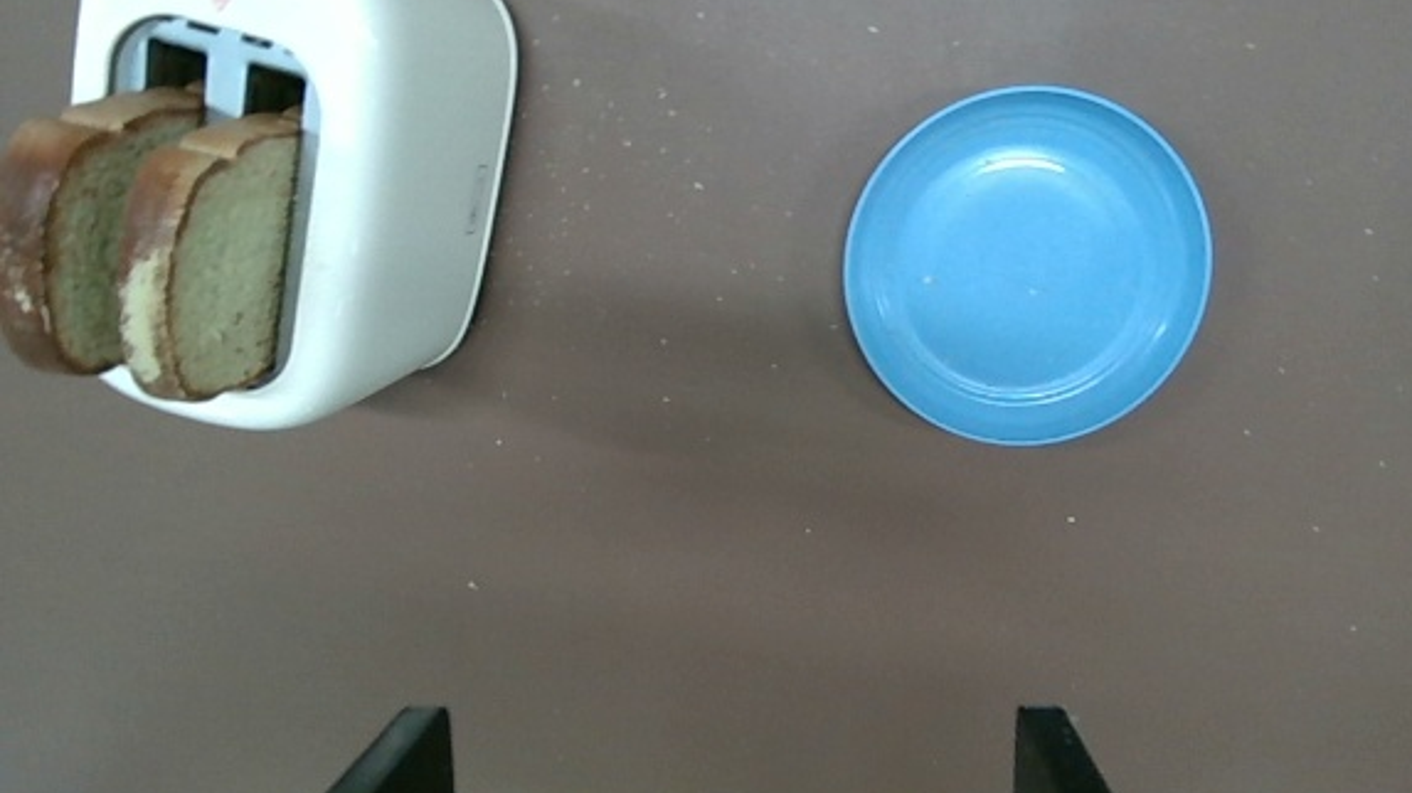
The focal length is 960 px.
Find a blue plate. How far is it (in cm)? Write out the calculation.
Position in the image: (1028, 267)
Edges: (843, 265), (1213, 265)
Apparent span = 1213 - 843 = 370 px
True span ≈ 20.0 cm
Depth = focal length * true span / apparent span = 960 * 20.0 / 370 = 51.9 cm
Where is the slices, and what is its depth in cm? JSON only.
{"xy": [173, 245], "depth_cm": 32.8}
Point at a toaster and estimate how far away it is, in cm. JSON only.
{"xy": [393, 136], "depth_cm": 40.4}
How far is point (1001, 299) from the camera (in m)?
0.54
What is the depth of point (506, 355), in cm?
57.5
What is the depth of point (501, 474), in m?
0.59
